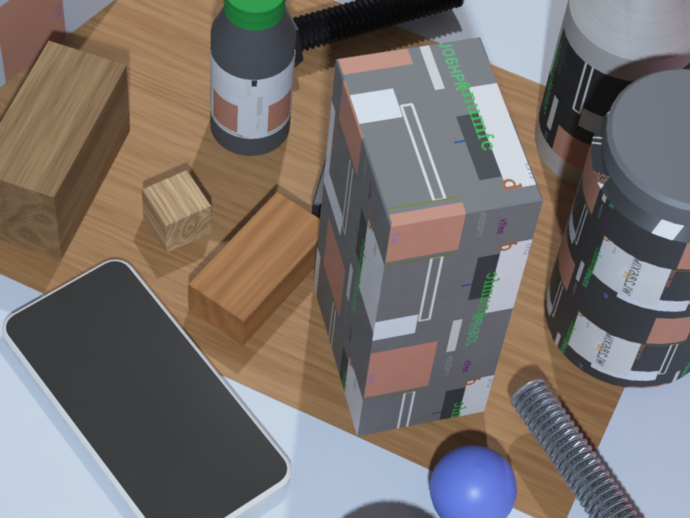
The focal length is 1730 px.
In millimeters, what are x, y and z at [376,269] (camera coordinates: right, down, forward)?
(13, 4, 715)

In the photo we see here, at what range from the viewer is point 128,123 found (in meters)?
0.907

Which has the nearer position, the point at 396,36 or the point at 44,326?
the point at 44,326

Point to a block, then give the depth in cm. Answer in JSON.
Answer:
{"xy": [256, 269], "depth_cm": 84.4}

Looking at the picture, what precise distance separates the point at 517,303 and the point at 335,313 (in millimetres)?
103

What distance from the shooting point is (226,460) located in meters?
0.802

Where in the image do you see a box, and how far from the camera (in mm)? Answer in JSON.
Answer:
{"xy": [420, 232], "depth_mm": 686}

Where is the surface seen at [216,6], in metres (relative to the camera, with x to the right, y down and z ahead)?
(-0.072, -0.141, 0.967)

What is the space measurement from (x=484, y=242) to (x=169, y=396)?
194mm

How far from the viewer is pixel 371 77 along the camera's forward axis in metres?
0.718

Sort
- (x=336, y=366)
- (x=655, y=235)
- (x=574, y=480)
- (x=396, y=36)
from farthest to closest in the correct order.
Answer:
(x=396, y=36) → (x=336, y=366) → (x=574, y=480) → (x=655, y=235)

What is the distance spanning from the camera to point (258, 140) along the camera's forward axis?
35.48 inches

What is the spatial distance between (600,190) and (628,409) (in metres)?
0.140

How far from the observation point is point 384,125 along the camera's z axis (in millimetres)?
704

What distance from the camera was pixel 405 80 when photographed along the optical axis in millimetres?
718

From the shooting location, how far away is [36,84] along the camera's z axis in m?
0.860

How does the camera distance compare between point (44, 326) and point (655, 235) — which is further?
point (44, 326)

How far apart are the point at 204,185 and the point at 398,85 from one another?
20.8 centimetres

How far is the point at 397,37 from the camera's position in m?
0.964
